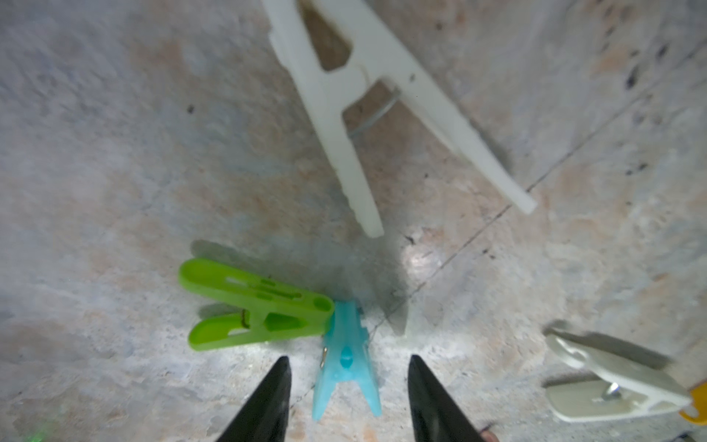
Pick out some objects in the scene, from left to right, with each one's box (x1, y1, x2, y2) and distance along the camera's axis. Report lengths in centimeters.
green clothespin: [179, 258, 334, 351], 8.0 cm
blue clothespin: [312, 301, 382, 421], 8.6 cm
white clothespin: [546, 334, 692, 422], 10.9 cm

